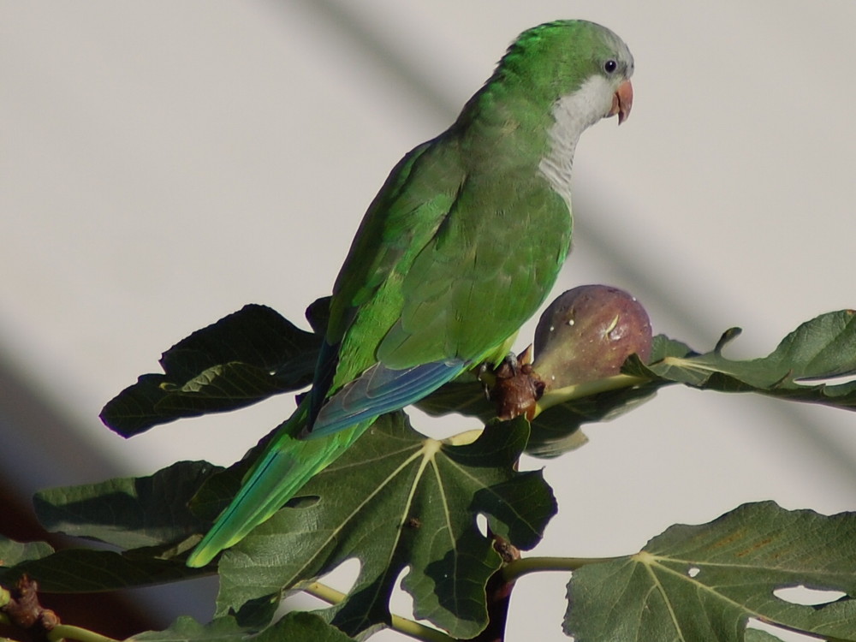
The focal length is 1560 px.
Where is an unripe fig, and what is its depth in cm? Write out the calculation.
Location: (590, 335)
Edges: (532, 365), (644, 309)
Size in pixels = √((644 - 532)² + (365 - 309)²) = 125 px
True size ≈ 4.8 cm
Depth = focal length · true size / size in pixels = 1560 · 4.8 / 125 = 59.9 cm
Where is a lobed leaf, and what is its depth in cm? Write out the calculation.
Location: (218, 371)
Edges: (102, 418), (312, 334)
Size in pixels = √((312 - 102)² + (418 - 334)²) = 226 px
True size ≈ 8.9 cm
Depth = focal length · true size / size in pixels = 1560 · 8.9 / 226 = 61.4 cm
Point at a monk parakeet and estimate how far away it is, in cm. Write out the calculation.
Location: (444, 256)
Edges: (205, 564), (607, 29)
Size in pixels = √((607 - 205)² + (564 - 29)²) = 669 px
True size ≈ 29.8 cm
Depth = focal length · true size / size in pixels = 1560 · 29.8 / 669 = 69.5 cm
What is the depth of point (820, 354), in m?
0.597
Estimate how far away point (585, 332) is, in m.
0.596
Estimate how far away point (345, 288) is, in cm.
66.8
